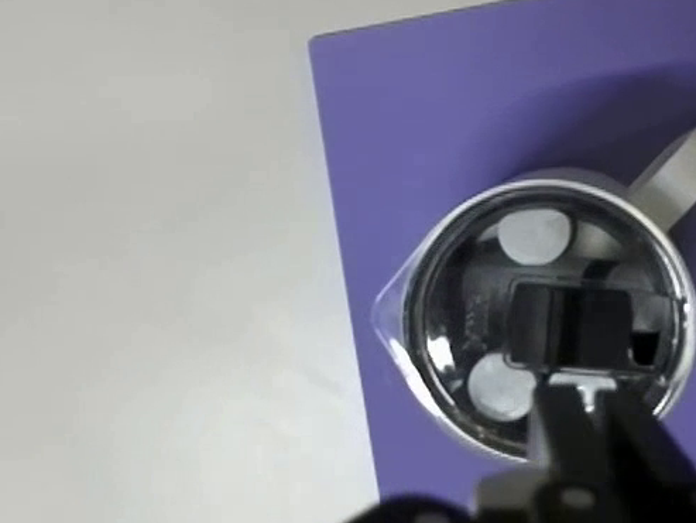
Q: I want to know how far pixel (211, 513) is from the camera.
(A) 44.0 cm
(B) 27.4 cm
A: A
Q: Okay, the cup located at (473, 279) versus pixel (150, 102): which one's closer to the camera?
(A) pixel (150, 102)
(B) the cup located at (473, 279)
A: B
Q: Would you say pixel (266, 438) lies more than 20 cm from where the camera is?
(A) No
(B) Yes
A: B
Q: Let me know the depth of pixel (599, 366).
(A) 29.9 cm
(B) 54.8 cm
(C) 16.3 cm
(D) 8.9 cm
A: A
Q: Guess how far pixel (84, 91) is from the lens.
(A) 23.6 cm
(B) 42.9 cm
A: B
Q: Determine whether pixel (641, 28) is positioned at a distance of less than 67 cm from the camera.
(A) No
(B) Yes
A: B
